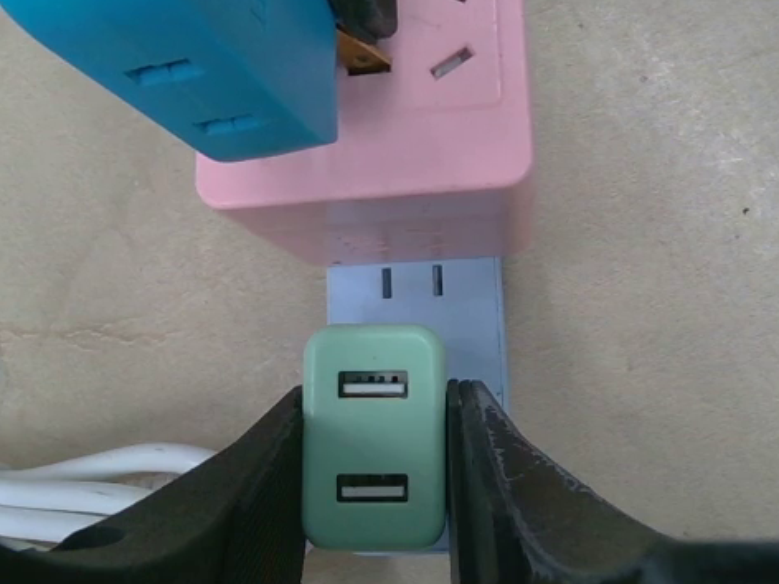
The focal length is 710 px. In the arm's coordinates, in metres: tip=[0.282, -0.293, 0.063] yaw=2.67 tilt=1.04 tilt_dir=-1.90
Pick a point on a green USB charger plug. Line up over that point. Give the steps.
Green USB charger plug: at (373, 365)
Spot straight below the gripper: (392, 397)
Error right in the image: about 0.003 m
Error up in the image: about 0.006 m
Image right, in the arm's axes = (cos(yaw), sin(yaw)) = (cos(2.67), sin(2.67)) = (-0.891, 0.454)
Image up, in the arm's axes = (-sin(yaw), cos(yaw)) = (-0.454, -0.891)
Move = error right * image right + error up * image up = 0.003 * (-0.891, 0.454) + 0.006 * (-0.454, -0.891) = (-0.005, -0.004) m
Target = tip + move = (0.282, -0.293) + (-0.005, -0.004) = (0.277, -0.297) m
Length of the move = sqrt((-0.005)^2 + (-0.004)^2) = 0.006 m
Lined up to begin with (within 0.02 m)? 0.006 < 0.02, so yes
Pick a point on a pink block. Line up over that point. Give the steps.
Pink block: at (406, 193)
Spot straight below the gripper: (392, 397)
Error right in the image: about 0.012 m
Error up in the image: about 0.033 m
Image right, in the arm's axes = (cos(yaw), sin(yaw)) = (cos(2.67), sin(2.67)) = (-0.891, 0.454)
Image up, in the arm's axes = (-sin(yaw), cos(yaw)) = (-0.454, -0.891)
Move = error right * image right + error up * image up = 0.012 * (-0.891, 0.454) + 0.033 * (-0.454, -0.891) = (-0.026, -0.024) m
Target = tip + move = (0.282, -0.293) + (-0.026, -0.024) = (0.256, -0.317) m
Length of the move = sqrt((-0.026)^2 + (-0.024)^2) = 0.035 m
Lined up to begin with (within 0.02 m)? 0.035 >= 0.02, so no
